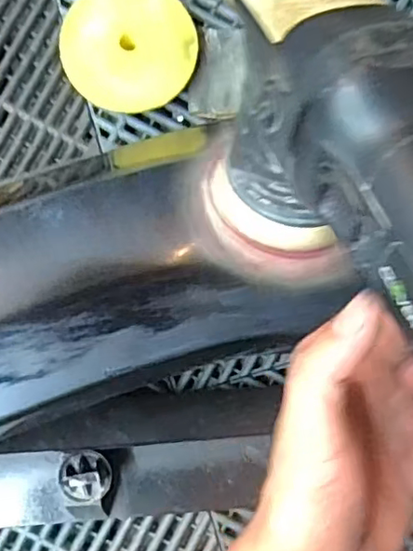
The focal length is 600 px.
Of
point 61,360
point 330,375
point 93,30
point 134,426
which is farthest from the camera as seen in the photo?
point 93,30

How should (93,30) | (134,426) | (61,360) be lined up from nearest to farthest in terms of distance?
(61,360), (134,426), (93,30)

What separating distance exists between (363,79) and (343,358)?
0.10m

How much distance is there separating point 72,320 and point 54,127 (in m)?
0.21

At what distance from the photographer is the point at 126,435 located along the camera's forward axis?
420mm

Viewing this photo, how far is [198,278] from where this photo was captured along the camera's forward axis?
0.34 meters

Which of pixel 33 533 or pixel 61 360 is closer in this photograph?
pixel 61 360

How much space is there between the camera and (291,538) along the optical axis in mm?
212

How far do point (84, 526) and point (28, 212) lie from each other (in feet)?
0.79

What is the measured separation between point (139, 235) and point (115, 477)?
192 millimetres

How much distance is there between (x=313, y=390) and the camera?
209mm

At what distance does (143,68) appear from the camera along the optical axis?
473 millimetres

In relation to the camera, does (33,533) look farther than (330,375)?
Yes

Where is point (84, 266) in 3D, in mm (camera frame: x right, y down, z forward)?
(-70, -4, 347)

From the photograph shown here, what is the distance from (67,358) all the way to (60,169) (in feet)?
0.65

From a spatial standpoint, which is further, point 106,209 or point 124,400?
point 124,400

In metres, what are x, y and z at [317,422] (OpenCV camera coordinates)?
(0.040, 0.052, 0.208)

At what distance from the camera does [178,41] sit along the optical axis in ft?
1.56

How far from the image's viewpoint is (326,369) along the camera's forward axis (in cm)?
20.6

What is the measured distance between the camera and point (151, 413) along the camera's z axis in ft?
1.44

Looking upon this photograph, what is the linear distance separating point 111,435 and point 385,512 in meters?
0.22

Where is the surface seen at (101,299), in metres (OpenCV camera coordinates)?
(-0.059, 0.014, 0.340)

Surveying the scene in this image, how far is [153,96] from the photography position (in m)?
0.47
